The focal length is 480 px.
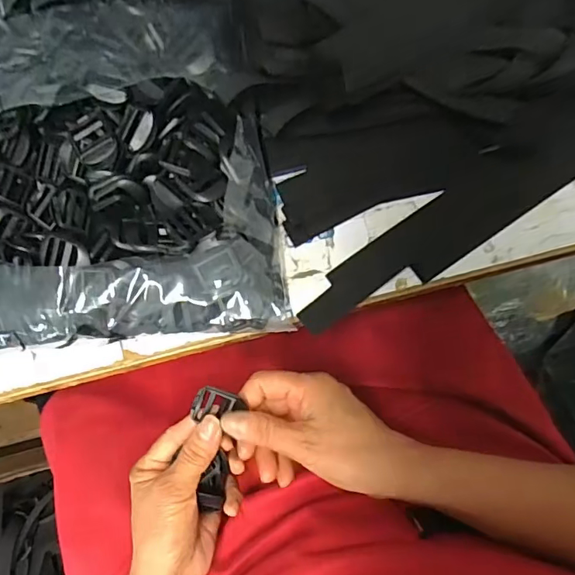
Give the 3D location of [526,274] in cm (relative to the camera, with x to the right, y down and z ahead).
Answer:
(33.3, -0.5, 76.2)

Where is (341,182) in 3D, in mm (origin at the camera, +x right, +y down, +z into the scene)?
(40, -79, 431)

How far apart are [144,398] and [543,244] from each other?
1.232 ft

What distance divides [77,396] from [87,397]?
0.011 metres

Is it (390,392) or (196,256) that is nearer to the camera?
(196,256)

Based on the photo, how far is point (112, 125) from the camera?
387mm

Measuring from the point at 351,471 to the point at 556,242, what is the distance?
0.830ft

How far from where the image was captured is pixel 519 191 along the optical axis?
0.431m

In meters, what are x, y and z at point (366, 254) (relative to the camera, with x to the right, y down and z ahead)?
(0.060, -0.021, 0.417)

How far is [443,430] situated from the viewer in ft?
1.336

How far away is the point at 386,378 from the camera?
1.441 feet

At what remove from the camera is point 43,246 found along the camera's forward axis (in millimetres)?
359

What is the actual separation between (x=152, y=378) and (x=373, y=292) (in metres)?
0.244

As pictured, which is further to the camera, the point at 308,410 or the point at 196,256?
the point at 196,256

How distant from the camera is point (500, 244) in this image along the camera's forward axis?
422mm

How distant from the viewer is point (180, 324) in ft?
1.195

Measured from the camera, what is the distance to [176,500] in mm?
300

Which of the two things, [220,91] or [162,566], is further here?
[220,91]

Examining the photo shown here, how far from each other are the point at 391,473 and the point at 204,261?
197mm

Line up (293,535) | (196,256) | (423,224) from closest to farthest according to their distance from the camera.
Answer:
(293,535), (196,256), (423,224)

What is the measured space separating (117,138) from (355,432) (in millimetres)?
276

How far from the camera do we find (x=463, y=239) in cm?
42.3

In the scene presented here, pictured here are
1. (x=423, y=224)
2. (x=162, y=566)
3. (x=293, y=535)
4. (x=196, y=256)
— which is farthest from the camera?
(x=423, y=224)
